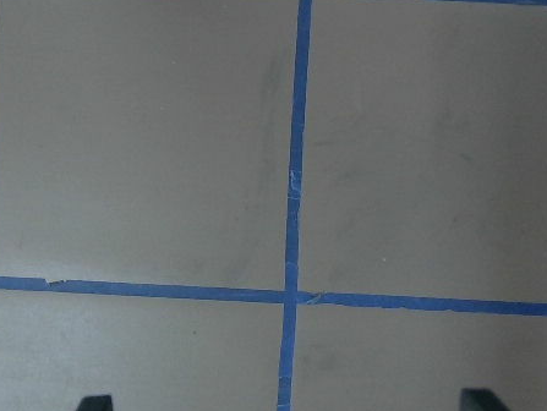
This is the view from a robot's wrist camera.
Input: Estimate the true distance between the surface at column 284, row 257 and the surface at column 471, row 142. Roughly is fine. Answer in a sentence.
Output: The surface at column 284, row 257 and the surface at column 471, row 142 are 17 centimetres apart.
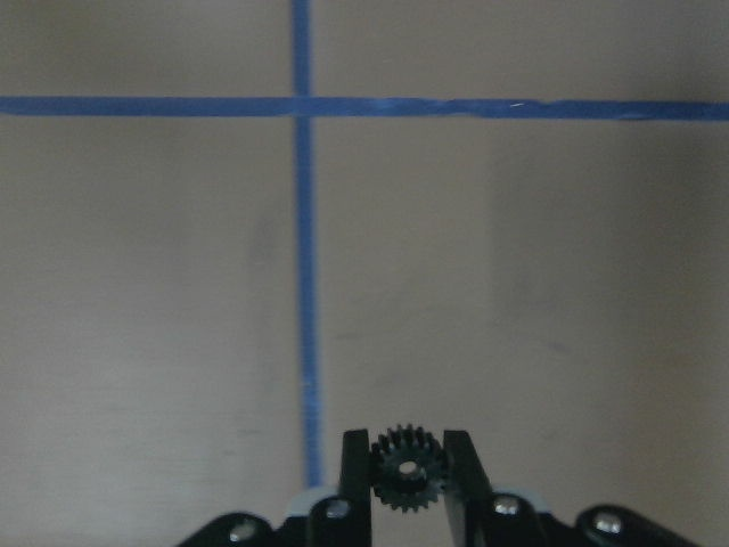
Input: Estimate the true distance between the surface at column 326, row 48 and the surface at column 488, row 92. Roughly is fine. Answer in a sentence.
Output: The surface at column 326, row 48 and the surface at column 488, row 92 are 8 centimetres apart.
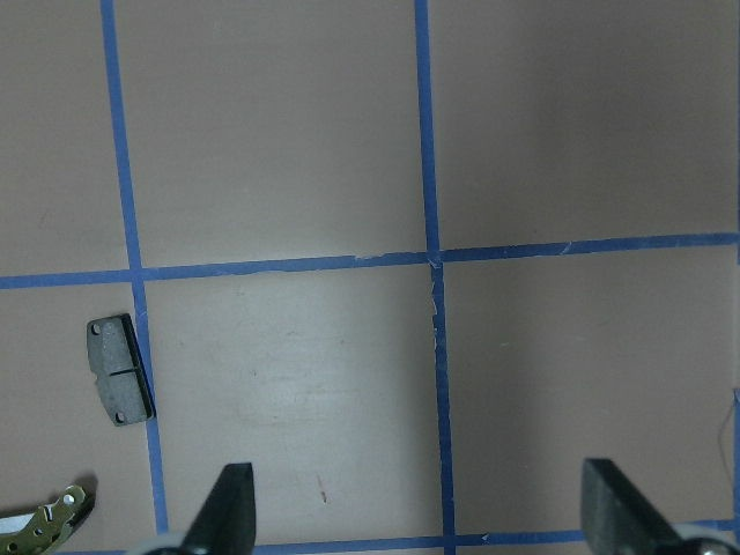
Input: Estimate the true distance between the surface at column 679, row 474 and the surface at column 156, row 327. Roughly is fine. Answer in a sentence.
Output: The surface at column 679, row 474 and the surface at column 156, row 327 are 45 centimetres apart.
